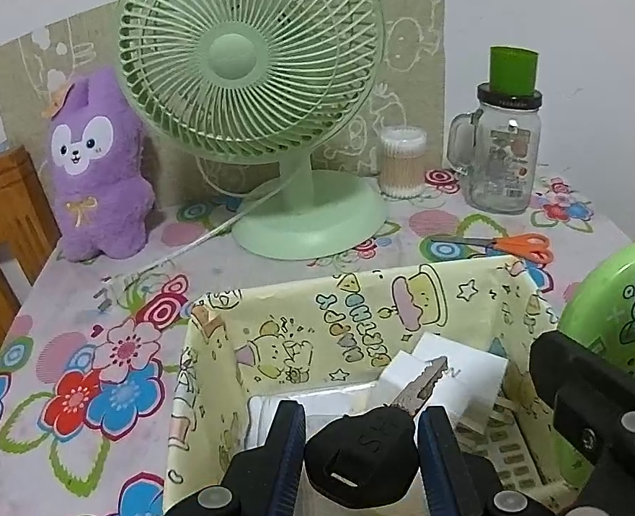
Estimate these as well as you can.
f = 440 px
viewer distance to the spot at pixel x=557, y=132 ... 22.8 in
camera depth of the spot at pixel x=63, y=256 ... 20.1 in
3D distance between the spot at pixel x=21, y=319 and the spot at pixel x=345, y=316 ... 15.0 in
